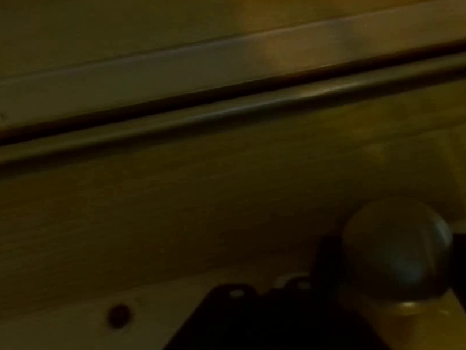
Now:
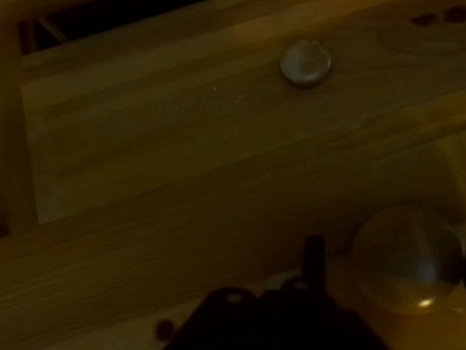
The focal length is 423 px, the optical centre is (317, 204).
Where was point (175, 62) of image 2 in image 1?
out of view
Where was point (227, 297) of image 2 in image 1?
on the gripper
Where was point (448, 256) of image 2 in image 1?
moved
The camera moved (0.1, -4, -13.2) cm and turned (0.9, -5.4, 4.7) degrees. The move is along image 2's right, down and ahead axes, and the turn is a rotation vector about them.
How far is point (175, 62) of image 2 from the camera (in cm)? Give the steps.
Match in image 1: out of view, so can't triangulate
Depth by eye ≈ 39.6 cm
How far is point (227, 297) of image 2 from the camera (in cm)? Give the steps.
Match in image 1: it moves with the camera, so can't triangulate
Depth by eye ≈ 11.4 cm
